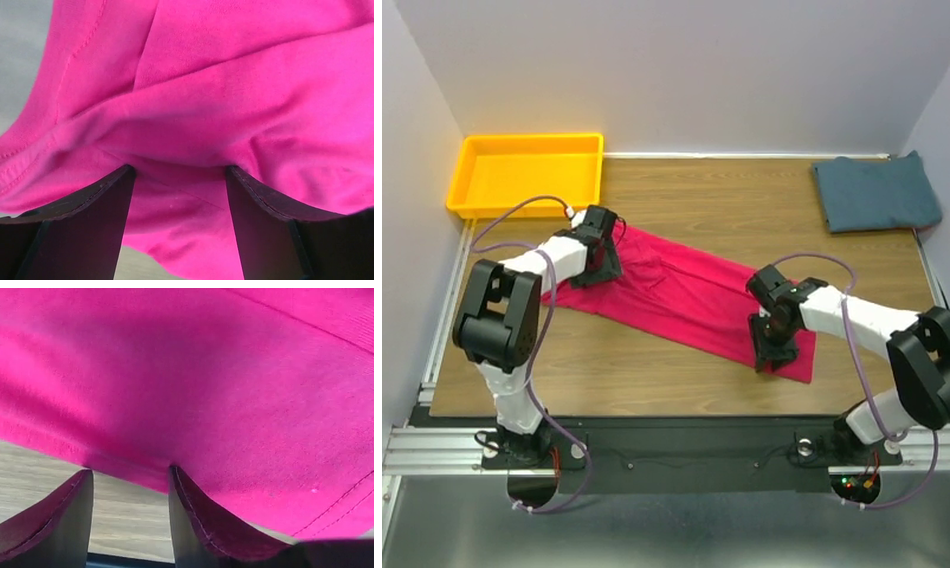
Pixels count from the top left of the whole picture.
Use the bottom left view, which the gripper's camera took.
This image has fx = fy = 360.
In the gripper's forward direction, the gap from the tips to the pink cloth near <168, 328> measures 0.010 m.
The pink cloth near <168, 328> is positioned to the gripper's right.
